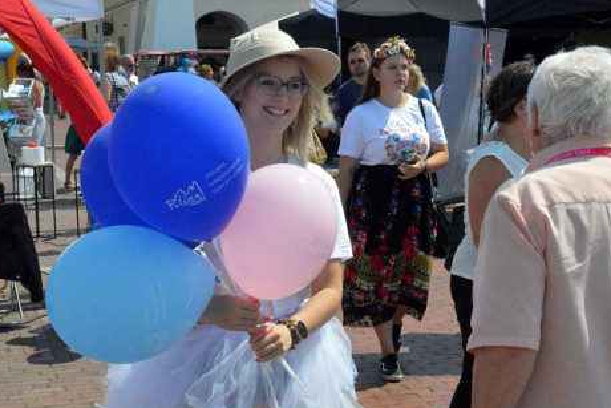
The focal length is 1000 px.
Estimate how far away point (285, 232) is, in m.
2.56
